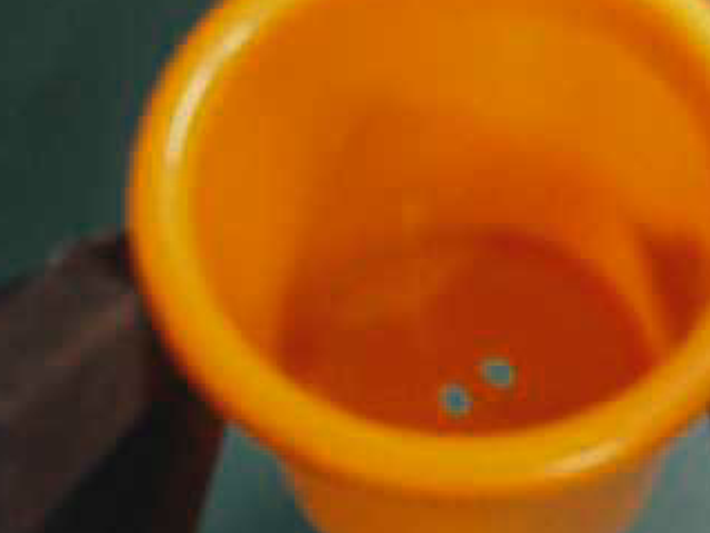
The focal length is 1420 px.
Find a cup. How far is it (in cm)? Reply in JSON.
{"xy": [465, 188], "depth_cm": 15.5}
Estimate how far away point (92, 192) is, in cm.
20.6
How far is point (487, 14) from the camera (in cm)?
13.3
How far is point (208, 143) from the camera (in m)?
0.12
